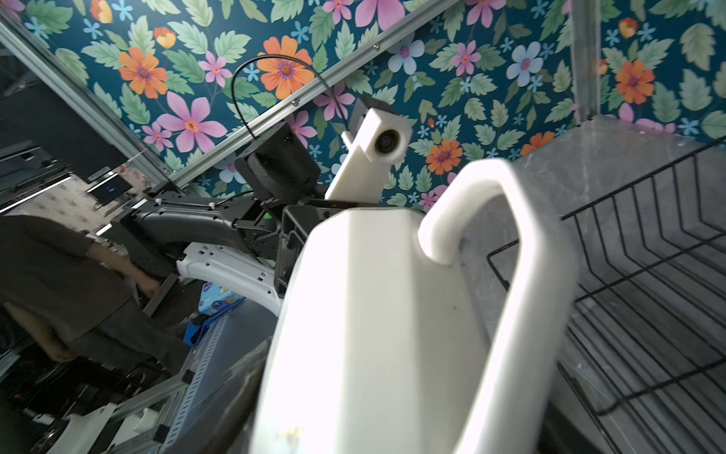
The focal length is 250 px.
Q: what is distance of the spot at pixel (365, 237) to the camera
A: Its depth is about 3.5in.
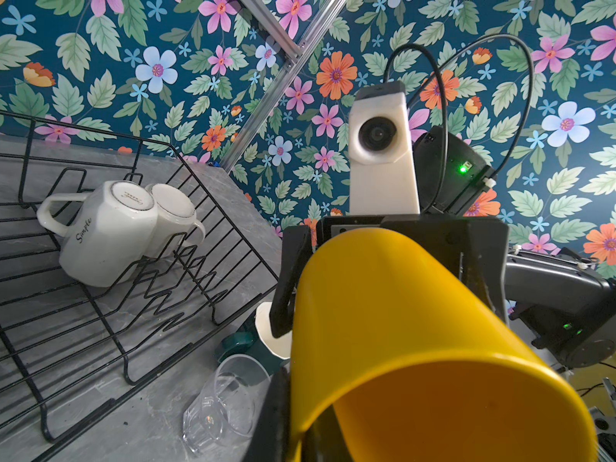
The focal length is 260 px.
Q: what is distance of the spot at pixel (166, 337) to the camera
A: Its depth is about 14.3in.
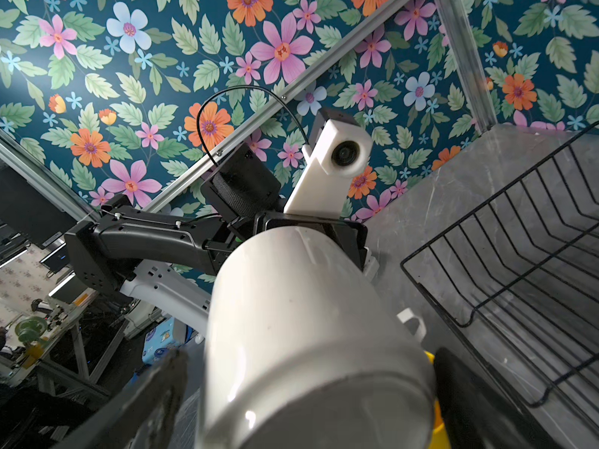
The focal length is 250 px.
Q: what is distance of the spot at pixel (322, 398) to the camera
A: Its depth is about 2.5in.
